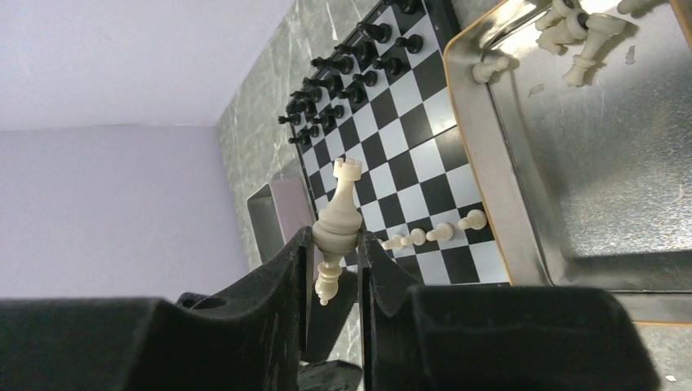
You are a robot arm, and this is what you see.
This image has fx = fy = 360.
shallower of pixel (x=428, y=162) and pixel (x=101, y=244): pixel (x=428, y=162)
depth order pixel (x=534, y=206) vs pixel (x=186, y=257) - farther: pixel (x=186, y=257)
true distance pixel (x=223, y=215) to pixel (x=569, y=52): 74.8 centimetres
